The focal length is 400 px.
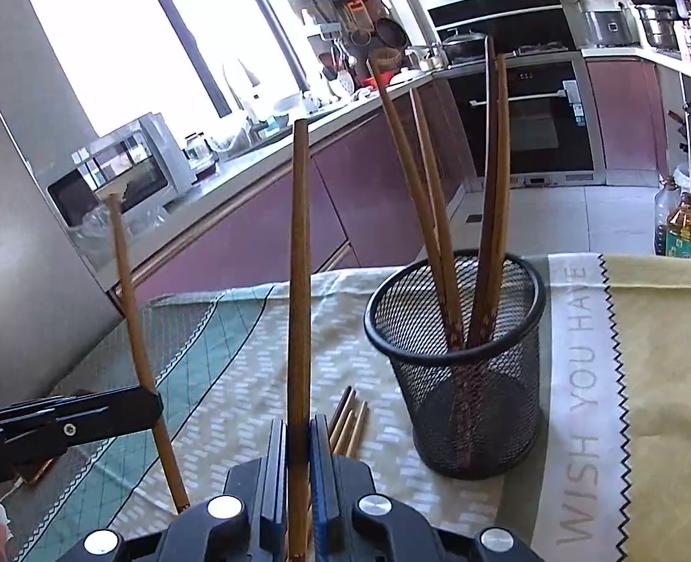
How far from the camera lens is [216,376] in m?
0.362

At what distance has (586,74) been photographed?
1.599m

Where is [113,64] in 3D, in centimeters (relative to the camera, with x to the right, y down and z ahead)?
(-88.9, -92.5, 124.0)

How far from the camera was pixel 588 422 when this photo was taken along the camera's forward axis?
19.2 centimetres

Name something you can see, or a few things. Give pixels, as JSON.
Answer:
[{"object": "tablecloth", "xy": [679, 404]}]

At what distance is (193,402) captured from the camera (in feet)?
1.121

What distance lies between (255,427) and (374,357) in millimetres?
110

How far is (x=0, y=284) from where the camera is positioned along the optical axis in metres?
0.417

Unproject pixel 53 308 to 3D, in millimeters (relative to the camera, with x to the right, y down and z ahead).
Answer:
(-443, 29, 487)

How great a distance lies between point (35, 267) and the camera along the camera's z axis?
1.526 feet

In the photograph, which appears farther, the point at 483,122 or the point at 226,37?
the point at 483,122

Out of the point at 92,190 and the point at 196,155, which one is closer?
the point at 92,190

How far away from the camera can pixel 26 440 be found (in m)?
0.099

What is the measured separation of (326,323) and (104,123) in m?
1.383

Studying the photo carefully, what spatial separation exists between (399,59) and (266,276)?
2.129m

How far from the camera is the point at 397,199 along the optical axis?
1633 mm

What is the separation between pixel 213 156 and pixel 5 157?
109.4 cm

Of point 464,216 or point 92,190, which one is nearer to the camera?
point 92,190
